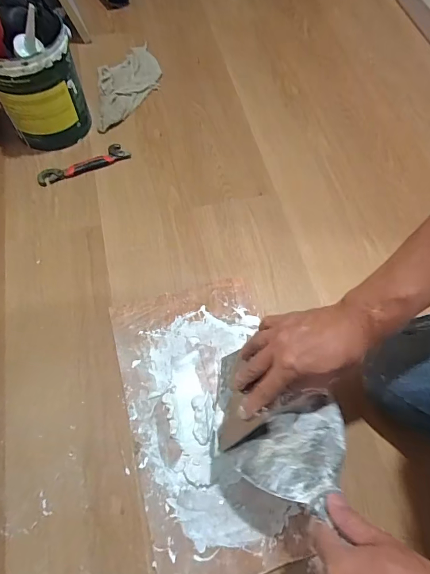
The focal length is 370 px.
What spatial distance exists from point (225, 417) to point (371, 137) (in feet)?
2.274

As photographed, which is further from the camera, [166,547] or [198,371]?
[198,371]

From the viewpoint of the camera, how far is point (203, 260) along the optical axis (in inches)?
26.88

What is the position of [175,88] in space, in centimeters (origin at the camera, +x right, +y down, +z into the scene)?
(-9.4, -47.4, 89.3)

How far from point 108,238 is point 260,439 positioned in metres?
0.456

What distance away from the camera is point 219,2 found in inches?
37.67

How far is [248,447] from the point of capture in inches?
17.08

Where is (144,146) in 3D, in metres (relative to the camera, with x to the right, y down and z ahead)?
(-0.151, -0.300, 0.797)

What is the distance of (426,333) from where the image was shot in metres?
0.484

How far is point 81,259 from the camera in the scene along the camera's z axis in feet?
2.250

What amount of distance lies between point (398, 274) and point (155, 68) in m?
0.804

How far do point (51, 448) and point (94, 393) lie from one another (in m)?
0.095

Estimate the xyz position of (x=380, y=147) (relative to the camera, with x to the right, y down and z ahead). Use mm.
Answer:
(357, -301, 807)

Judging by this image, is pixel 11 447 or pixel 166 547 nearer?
pixel 166 547

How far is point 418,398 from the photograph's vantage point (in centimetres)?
47.3

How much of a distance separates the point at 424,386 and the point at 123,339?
17.08 inches

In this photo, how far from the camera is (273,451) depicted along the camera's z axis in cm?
42.4

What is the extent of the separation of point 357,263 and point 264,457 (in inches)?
16.30

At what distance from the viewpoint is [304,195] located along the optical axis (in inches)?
30.04

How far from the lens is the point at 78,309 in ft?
2.121

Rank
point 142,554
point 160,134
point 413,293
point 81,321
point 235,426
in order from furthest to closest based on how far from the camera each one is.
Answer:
point 160,134, point 81,321, point 142,554, point 235,426, point 413,293

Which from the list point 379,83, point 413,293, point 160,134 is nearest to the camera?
point 413,293

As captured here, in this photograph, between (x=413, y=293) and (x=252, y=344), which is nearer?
(x=413, y=293)
